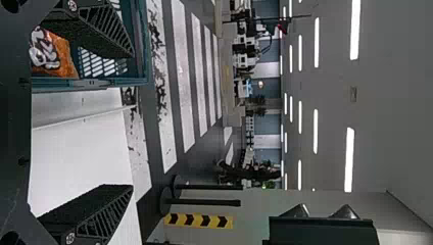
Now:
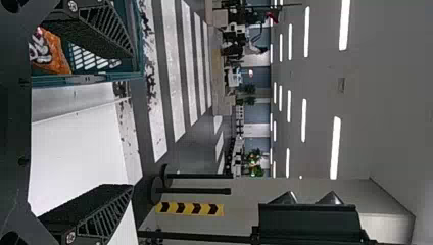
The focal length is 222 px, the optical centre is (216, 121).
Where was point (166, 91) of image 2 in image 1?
[176, 102]
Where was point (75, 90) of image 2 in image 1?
[83, 97]
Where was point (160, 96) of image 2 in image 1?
[170, 107]
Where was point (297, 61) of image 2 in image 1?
[307, 72]
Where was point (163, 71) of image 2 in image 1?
[174, 83]
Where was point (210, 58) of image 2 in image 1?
[220, 69]
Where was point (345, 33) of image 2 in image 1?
[356, 42]
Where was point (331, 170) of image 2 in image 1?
[345, 183]
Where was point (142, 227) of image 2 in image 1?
[150, 238]
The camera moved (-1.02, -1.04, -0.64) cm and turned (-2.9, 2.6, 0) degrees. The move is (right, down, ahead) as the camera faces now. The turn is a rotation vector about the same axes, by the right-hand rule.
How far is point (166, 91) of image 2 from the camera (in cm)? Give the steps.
Same point in image 1: (176, 102)
Lens distortion: small
Without the rotation = (176, 102) rotated by (2.9, -2.6, 0) degrees = (165, 90)
Parallax in x = 165 - 166 = -1 px, too small to triangulate
Estimated depth ~ 302.5 cm
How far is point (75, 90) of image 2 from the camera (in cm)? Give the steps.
Same point in image 1: (83, 97)
Lens distortion: small
Without the rotation = (83, 97) rotated by (2.9, -2.6, 0) degrees = (68, 85)
Parallax in x = 68 - 75 = -7 px, too small to triangulate
Estimated depth ~ 47.6 cm
